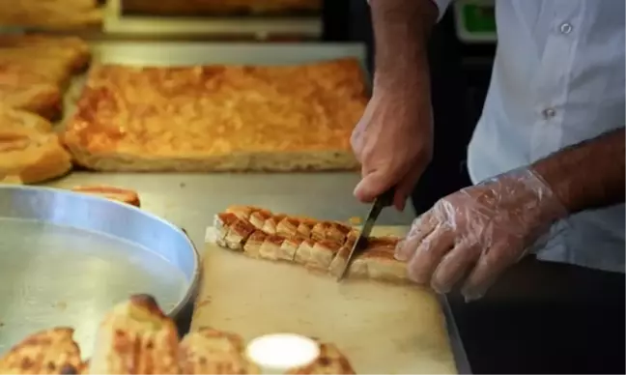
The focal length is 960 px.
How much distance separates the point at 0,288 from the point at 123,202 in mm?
205

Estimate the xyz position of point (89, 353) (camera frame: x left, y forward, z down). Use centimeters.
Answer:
(25, 108, 18)

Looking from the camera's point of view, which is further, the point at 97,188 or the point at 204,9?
the point at 204,9

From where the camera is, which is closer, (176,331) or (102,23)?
(176,331)

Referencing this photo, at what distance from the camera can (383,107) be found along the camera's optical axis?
1.35 m

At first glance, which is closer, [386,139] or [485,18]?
[386,139]

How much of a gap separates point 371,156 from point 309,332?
12.4 inches

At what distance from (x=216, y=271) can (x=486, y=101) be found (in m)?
0.64

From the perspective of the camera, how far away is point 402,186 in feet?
4.32

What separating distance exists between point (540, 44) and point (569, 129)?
131 millimetres

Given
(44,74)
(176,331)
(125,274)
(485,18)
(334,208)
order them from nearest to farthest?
(176,331)
(125,274)
(334,208)
(44,74)
(485,18)

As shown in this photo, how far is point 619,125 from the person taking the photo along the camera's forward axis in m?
1.31

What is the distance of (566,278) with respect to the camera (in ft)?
4.60

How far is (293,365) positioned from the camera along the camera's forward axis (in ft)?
3.34

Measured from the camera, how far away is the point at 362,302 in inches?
45.8

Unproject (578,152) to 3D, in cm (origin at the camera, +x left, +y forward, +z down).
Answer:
(-31, 112, -4)

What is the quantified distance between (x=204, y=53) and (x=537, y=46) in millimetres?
866

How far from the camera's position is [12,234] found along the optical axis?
1354 mm

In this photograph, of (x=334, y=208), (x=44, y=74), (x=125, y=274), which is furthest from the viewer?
(x=44, y=74)

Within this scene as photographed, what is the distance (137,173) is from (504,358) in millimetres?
668

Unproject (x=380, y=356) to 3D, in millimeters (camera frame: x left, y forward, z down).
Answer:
(-74, 1064, 186)

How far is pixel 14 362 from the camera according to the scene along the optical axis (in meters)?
0.97

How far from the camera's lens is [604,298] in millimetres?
1394
